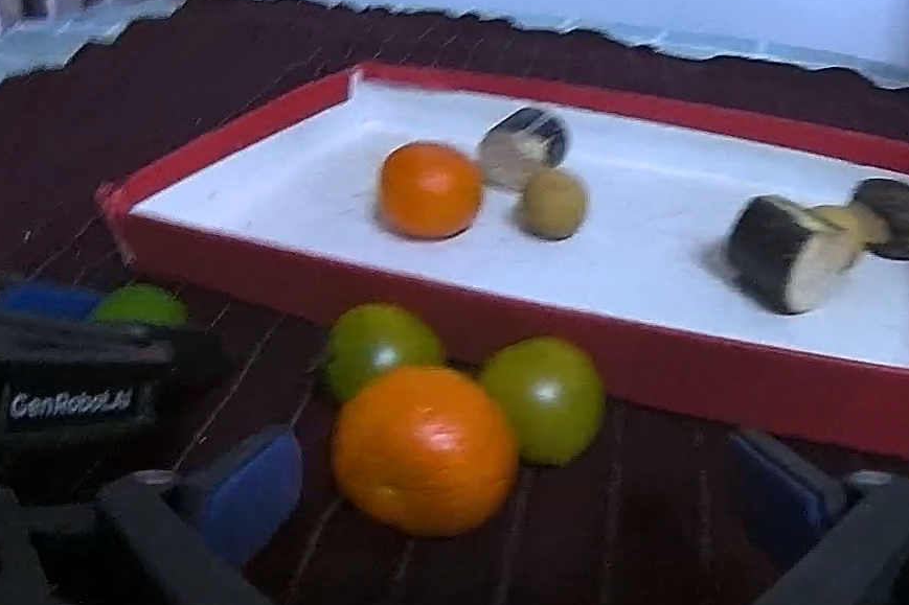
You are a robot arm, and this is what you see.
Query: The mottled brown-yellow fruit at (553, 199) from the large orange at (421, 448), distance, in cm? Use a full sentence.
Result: The large orange at (421, 448) lies at a distance from the mottled brown-yellow fruit at (553, 199) of about 16 cm.
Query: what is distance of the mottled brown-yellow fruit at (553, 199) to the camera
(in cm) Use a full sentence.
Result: The distance from the camera to the mottled brown-yellow fruit at (553, 199) is 31 cm.
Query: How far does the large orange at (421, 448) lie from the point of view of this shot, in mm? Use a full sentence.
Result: The distance from the camera to the large orange at (421, 448) is 169 mm.
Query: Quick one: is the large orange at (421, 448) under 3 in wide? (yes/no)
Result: yes
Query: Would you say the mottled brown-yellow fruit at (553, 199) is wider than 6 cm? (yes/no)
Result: no
